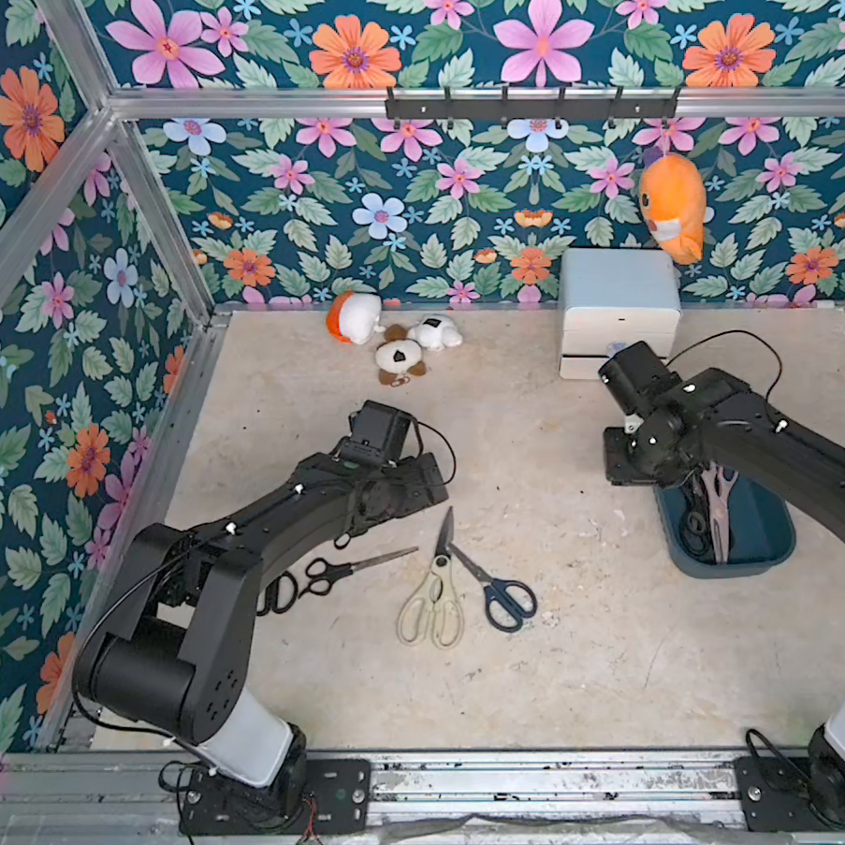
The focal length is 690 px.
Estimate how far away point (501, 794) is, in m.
0.76
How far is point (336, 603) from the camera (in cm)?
89.6
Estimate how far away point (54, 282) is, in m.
0.88
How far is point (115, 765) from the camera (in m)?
0.78
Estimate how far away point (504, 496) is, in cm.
99.7
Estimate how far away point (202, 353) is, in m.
1.20
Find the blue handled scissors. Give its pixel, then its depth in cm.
(507, 603), 89.2 cm
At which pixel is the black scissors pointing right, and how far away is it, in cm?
(319, 574), 91.7 cm
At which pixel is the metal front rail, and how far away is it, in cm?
(74, 823), 74.0 cm
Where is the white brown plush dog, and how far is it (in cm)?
(399, 356), 111.3 cm
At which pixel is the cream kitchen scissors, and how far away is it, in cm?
(435, 614), 87.8 cm
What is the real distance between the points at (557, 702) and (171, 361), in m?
0.84
